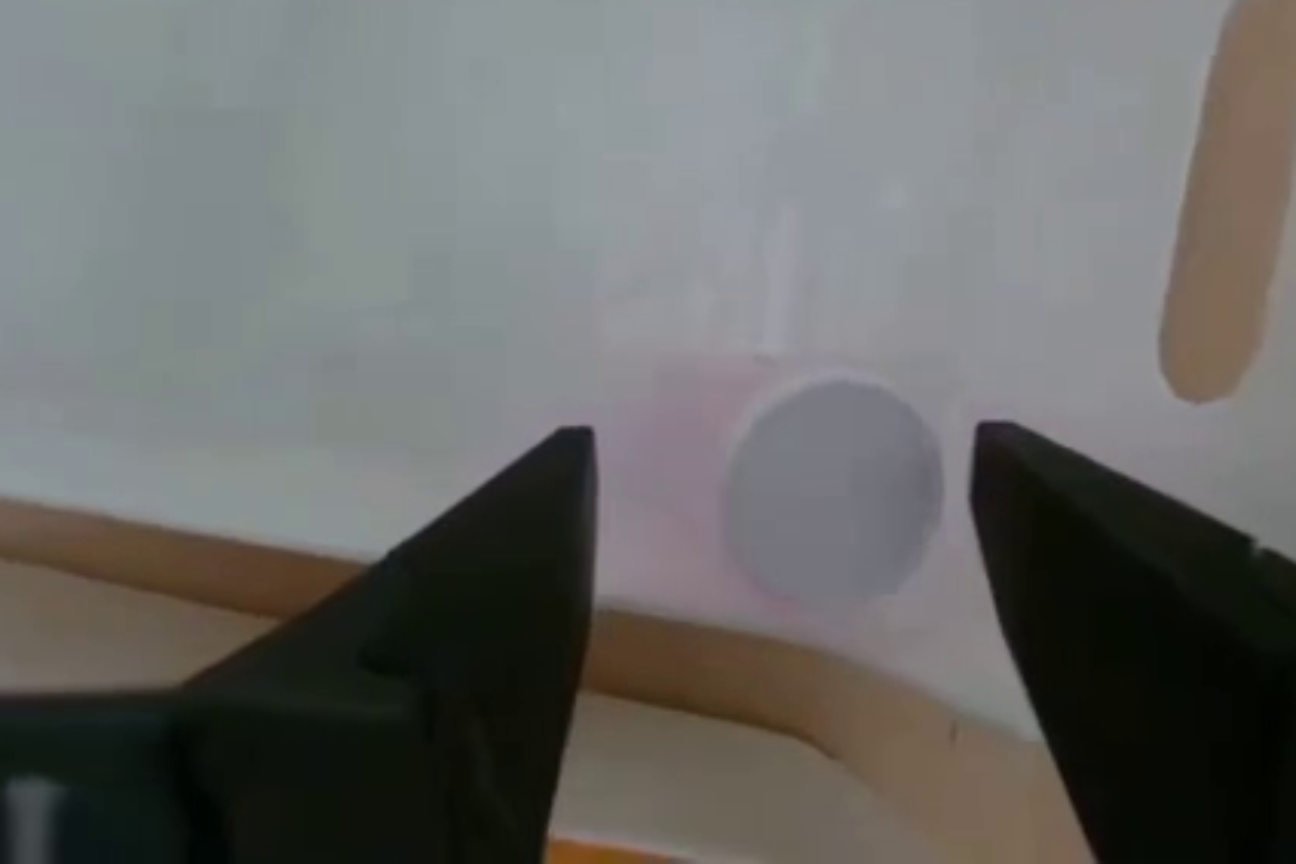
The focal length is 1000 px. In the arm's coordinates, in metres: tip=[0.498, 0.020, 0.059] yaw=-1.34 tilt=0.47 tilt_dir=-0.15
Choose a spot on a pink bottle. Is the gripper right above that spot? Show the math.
Pink bottle: at (831, 488)
Where the gripper would land: (796, 483)
Gap right in the picture ≈ 0.002 m
Gap up in the picture ≈ 0.000 m
Picture right, in the arm's axes = (cos(yaw), sin(yaw)) = (cos(-1.34), sin(-1.34)) = (0.229, -0.973)
Picture up, in the arm's axes = (-sin(yaw), cos(yaw)) = (0.973, 0.229)
Move = gap right · picture right + gap up · picture up = 0.002 · (0.229, -0.973) + 0.000 · (0.973, 0.229) = (0.000, -0.002) m
Target = tip + move = (0.498, 0.020) + (0.000, -0.002) = (0.498, 0.018) m
Length of the move = √(0.000² + (-0.002)²) = 0.002 m
Lined up (within 0.02 m)? 0.002 < 0.02, so yes
